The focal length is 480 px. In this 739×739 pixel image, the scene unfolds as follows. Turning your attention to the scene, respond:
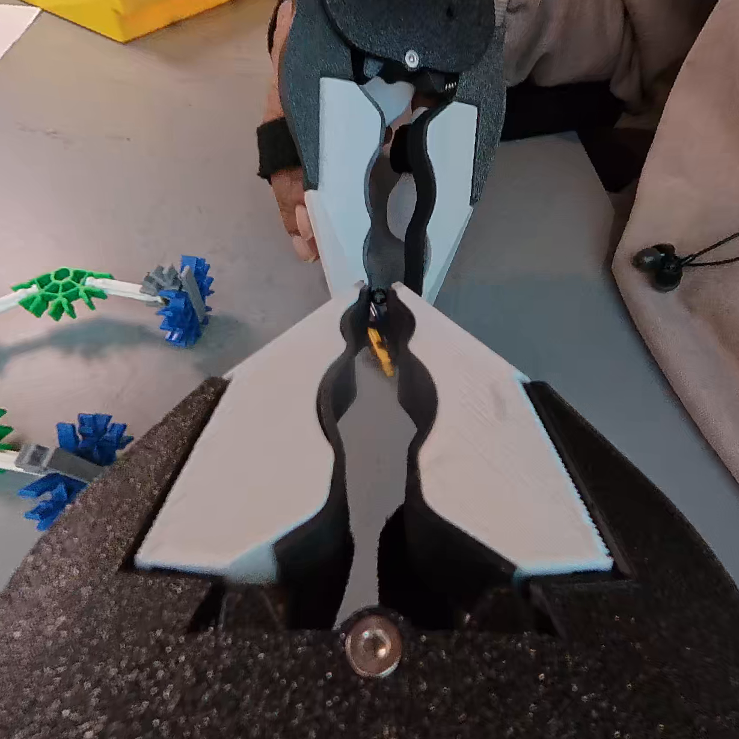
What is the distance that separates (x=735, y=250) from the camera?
0.212 meters

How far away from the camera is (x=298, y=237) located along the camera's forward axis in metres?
0.229

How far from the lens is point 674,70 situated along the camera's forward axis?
31.6 centimetres

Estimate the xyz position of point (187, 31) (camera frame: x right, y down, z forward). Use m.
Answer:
(-0.144, -0.275, 0.378)

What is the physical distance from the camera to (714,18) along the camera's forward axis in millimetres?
233

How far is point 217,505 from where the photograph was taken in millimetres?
74

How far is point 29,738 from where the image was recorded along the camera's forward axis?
0.052 meters

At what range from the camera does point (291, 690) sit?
5.1cm

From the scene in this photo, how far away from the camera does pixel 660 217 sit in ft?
0.826

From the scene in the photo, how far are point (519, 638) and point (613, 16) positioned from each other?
0.386 metres

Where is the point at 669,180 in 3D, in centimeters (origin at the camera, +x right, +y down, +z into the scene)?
(16.7, -10.6, 25.5)

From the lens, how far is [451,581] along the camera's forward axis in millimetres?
74

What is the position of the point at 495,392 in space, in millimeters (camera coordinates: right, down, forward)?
(25, 4, 94)

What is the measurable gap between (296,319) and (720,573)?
0.627 ft
